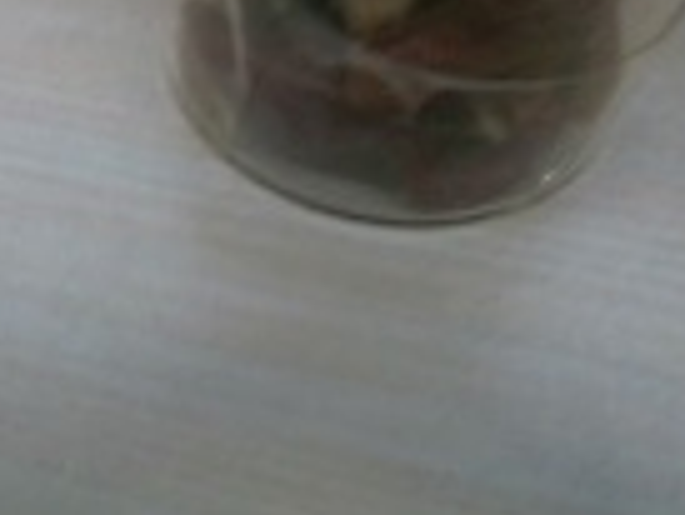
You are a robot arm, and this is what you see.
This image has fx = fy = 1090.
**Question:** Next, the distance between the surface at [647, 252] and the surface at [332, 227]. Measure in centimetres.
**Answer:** 4.0 cm

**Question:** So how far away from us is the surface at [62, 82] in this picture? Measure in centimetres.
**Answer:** 15.5 cm

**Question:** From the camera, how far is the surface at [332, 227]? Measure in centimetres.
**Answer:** 14.8 cm

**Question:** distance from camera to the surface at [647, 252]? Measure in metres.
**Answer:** 0.153 m

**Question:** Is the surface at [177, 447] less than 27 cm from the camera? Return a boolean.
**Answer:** True

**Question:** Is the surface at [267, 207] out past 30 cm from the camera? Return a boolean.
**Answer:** False

